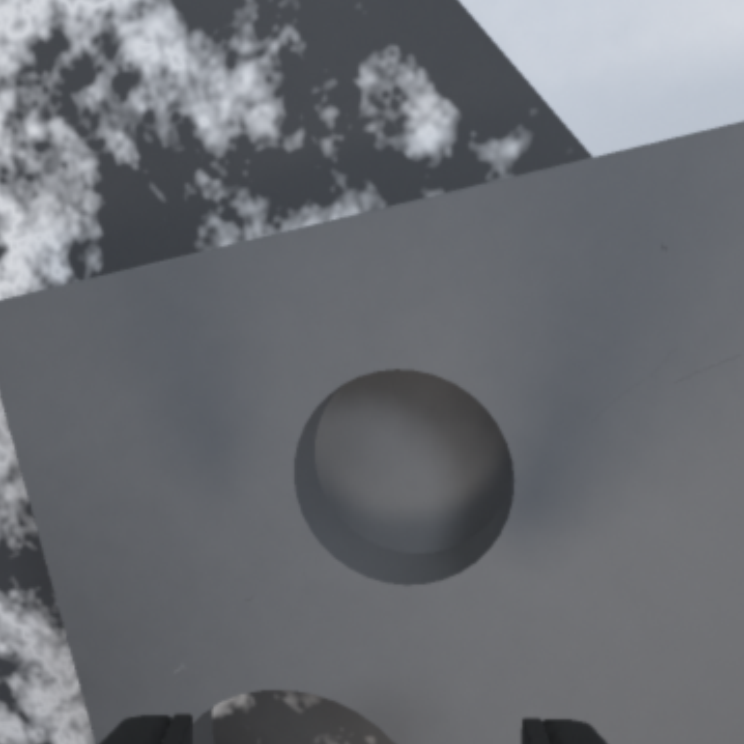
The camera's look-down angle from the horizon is 76 degrees.
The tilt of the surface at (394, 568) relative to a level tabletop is 90 degrees.
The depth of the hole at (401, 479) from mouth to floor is 1.4 cm.
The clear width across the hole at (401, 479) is 3.8 cm.
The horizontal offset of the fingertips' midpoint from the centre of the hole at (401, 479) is 2.2 cm.
